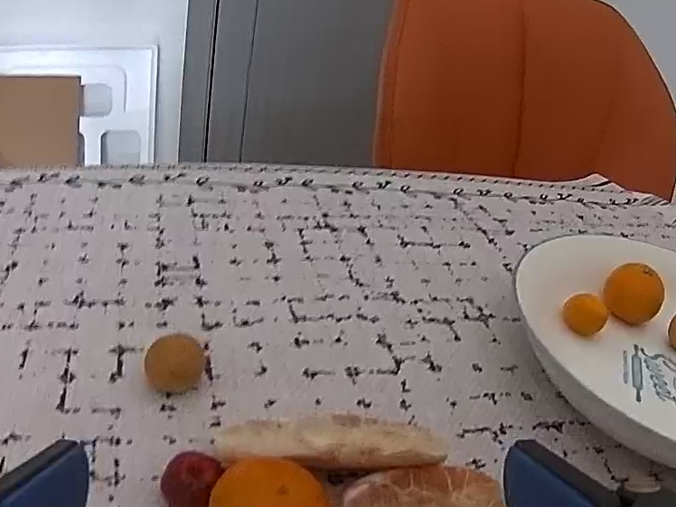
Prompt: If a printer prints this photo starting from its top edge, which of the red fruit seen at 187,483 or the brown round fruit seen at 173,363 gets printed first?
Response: the brown round fruit

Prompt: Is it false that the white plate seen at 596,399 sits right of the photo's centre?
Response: no

